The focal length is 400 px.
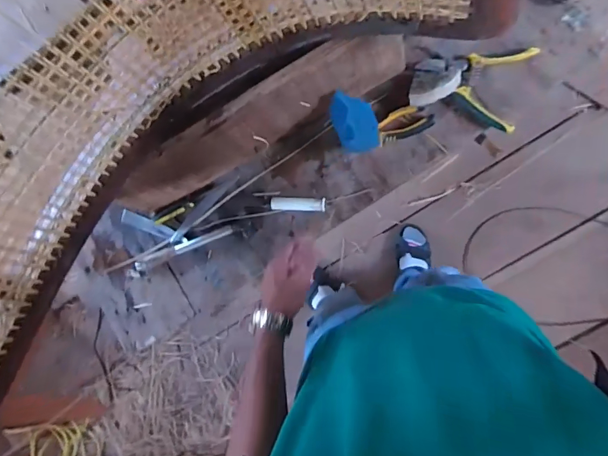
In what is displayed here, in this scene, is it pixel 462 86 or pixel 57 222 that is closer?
pixel 57 222

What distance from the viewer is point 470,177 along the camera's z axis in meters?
1.320

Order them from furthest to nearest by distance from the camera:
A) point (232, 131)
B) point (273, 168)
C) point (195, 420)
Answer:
point (195, 420)
point (273, 168)
point (232, 131)

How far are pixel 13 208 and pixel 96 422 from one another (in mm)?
1484

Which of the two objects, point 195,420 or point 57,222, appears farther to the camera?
point 195,420

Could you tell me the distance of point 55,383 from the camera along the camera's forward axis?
1.623m

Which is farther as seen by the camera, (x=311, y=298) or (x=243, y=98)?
(x=311, y=298)

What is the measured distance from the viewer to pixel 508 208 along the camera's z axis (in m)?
1.295

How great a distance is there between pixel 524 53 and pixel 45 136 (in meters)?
0.699

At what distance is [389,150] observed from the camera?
682mm

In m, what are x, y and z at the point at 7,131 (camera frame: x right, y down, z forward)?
(-0.331, -0.108, 0.441)

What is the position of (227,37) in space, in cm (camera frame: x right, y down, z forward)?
(-10.2, -25.5, 52.4)

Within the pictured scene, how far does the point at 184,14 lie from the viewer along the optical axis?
469 millimetres

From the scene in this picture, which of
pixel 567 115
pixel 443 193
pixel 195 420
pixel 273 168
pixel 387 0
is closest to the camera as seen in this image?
pixel 387 0

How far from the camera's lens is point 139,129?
57.7 cm

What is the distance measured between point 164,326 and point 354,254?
0.763 meters

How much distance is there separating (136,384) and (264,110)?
139.5cm

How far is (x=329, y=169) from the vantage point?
70.8cm

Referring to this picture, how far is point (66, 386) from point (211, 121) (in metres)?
1.535

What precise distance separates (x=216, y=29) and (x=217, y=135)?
0.519ft

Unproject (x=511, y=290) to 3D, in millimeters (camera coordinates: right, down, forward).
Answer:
(682, 200, 1353)

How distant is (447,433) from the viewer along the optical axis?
11.22 inches

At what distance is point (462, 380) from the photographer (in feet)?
1.112
